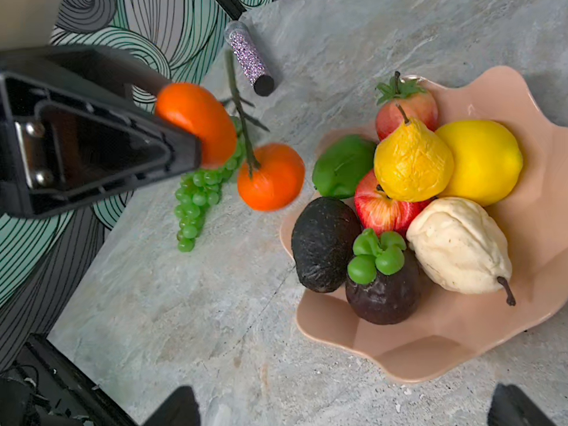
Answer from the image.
To be in the horizontal centre of the wrist-camera image, the apple seen at (383, 208) would need to be nudged to the left.
Measured against the apple seen at (383, 208), the twin oranges seen at (271, 176) falls to the left in the image.
The twin oranges seen at (271, 176) is the target; the vertical direction the mangosteen seen at (383, 290) needs to travel in the image is up.
The mangosteen seen at (383, 290), as compared with the twin oranges seen at (271, 176), is found further to the right in the image.
The gripper lines up with the fruit bowl seen at (433, 358) by moving to the right.
